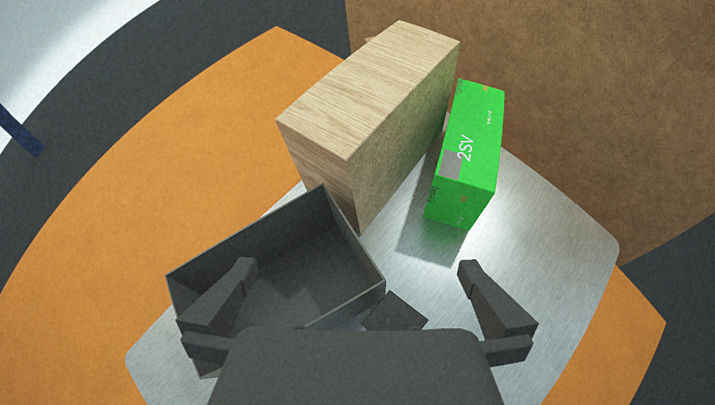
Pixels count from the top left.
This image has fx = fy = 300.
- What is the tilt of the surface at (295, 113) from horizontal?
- 0°.
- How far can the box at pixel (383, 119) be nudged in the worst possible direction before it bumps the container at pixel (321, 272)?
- 0.004 m.
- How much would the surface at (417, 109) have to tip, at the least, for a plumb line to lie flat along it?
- 0°.
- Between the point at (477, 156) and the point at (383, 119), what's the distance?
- 0.103 m.
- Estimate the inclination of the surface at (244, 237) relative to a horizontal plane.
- 90°.
